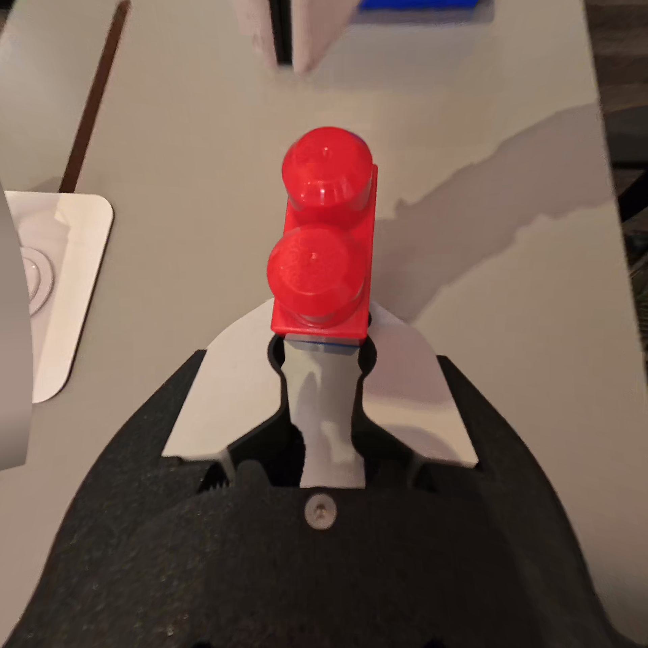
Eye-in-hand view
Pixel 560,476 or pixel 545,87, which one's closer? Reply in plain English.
Comparing how far pixel 545,87 and pixel 560,476 are from the camera, the nearer is pixel 560,476.
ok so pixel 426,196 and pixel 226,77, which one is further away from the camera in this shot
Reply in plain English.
Between pixel 426,196 and pixel 226,77, the one lying at greater depth is pixel 226,77.
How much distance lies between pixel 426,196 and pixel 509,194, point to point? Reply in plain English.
The direct distance between pixel 426,196 and pixel 509,194 works out to 83 millimeters.
